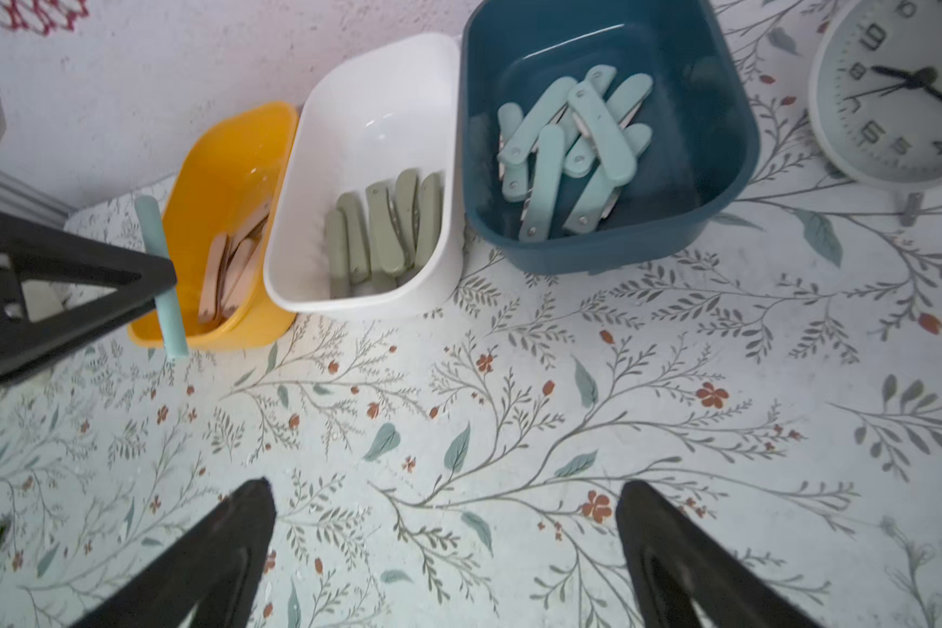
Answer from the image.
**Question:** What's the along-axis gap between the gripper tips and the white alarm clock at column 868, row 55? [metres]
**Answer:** 0.167 metres

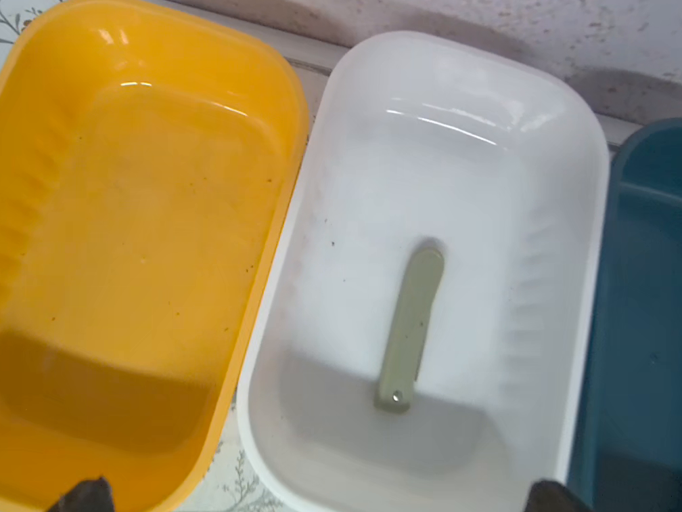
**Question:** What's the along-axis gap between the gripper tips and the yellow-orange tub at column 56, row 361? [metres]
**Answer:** 0.156 metres

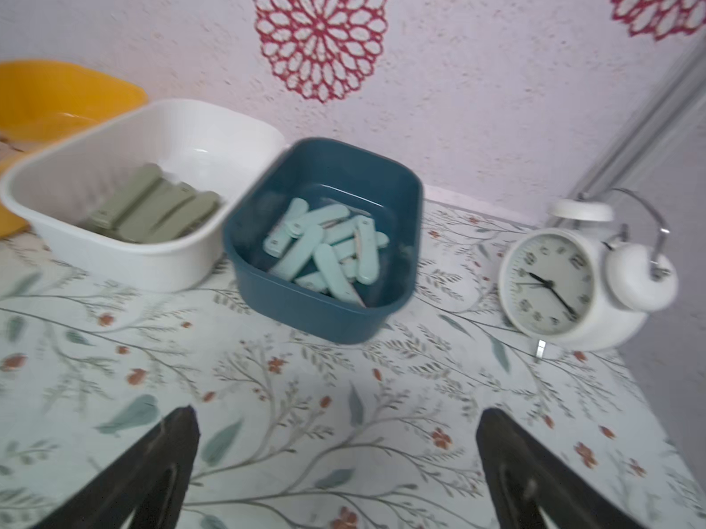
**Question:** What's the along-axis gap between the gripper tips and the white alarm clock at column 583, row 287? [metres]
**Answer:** 0.161 metres

